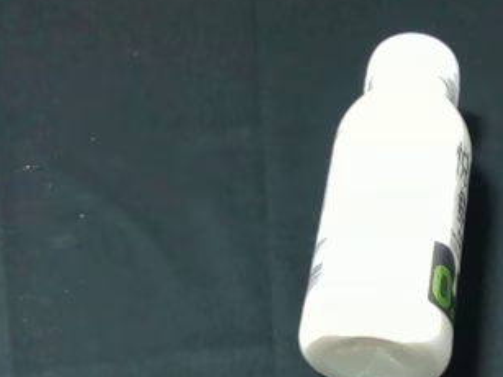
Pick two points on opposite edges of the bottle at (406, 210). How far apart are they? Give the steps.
Physical size ≈ 5.5 cm
Edge pixels: (323, 202), (463, 217)
Apparent size = √((463 − 323)² + (217 − 202)²) = 141 px
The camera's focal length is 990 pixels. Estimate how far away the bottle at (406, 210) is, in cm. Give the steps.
Distance from the camera = focal length × physical size ÷ apparent size = 990 × 5.5 ÷ 141 = 38.6 cm
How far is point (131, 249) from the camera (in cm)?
42.8
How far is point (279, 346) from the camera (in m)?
0.40
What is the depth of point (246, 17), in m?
0.50
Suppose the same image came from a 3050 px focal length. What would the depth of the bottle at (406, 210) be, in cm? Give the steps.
Distance from the camera = focal length × physical size ÷ apparent size = 3050 × 5.5 ÷ 141 = 119.0 cm
